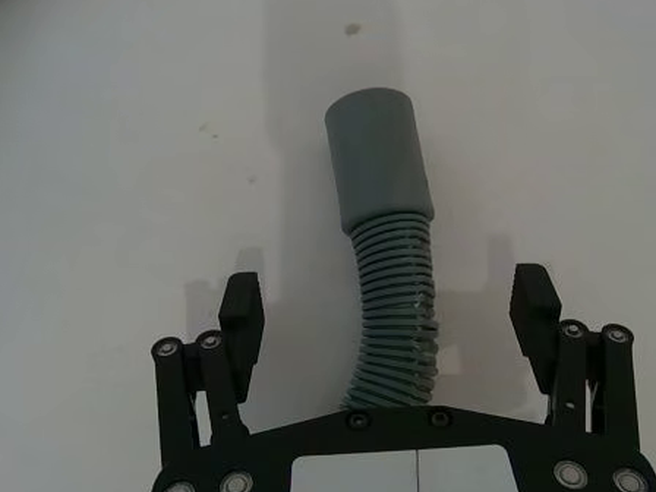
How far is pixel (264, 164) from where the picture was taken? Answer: 7 inches
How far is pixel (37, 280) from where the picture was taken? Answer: 6 inches
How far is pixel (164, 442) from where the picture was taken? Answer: 5 inches
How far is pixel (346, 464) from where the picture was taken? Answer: 4 inches
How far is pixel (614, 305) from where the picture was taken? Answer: 6 inches
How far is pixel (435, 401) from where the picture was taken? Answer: 6 inches
